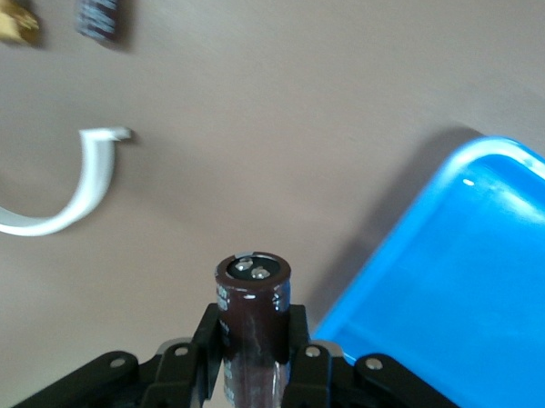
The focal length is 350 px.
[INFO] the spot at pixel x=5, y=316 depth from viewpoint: 14.8 in
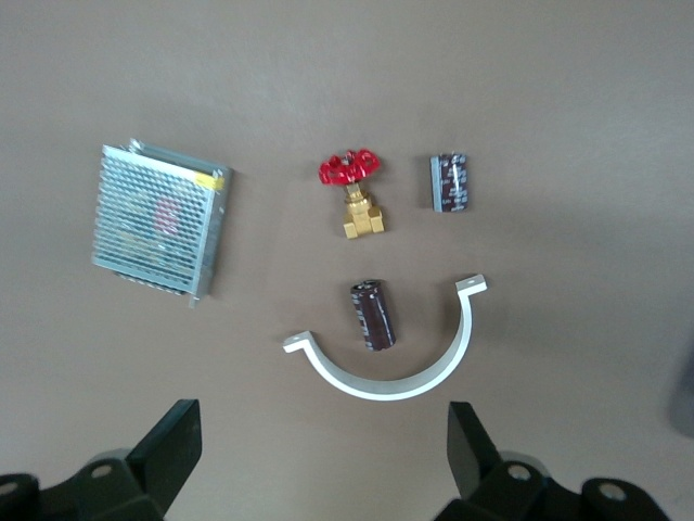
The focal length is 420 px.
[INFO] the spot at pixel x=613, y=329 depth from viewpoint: 15.6 in
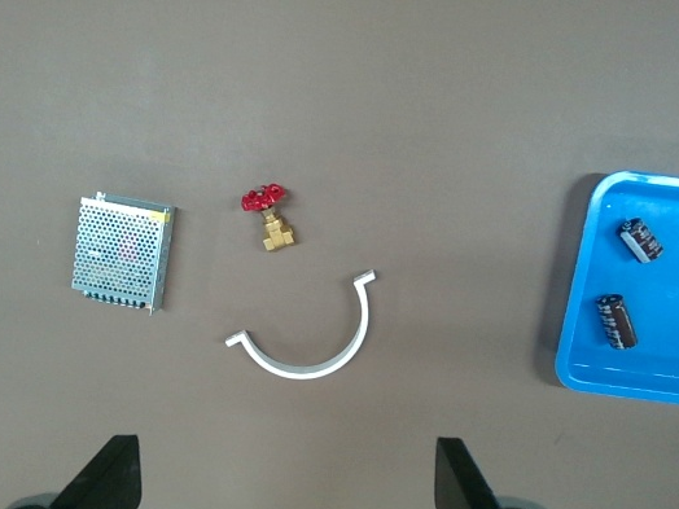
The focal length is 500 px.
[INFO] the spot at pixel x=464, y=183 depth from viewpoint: 23.8 in
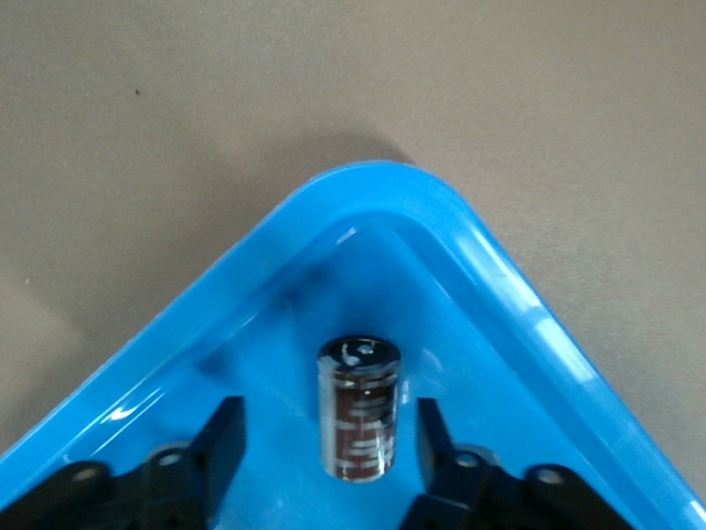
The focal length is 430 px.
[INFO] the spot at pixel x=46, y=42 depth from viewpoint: 5.7 in
